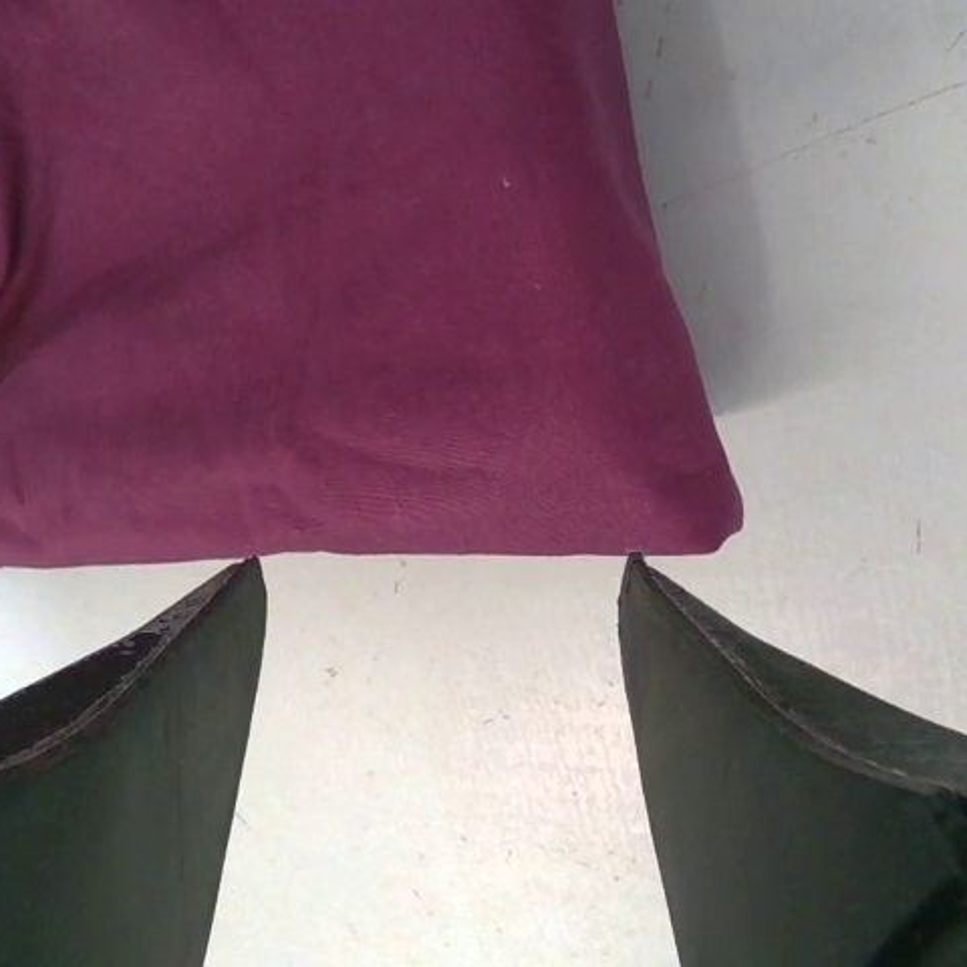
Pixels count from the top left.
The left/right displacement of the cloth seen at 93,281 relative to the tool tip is 5.2 in left.
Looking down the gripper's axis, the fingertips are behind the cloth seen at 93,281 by 7.3 in.
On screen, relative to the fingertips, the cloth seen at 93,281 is higher.
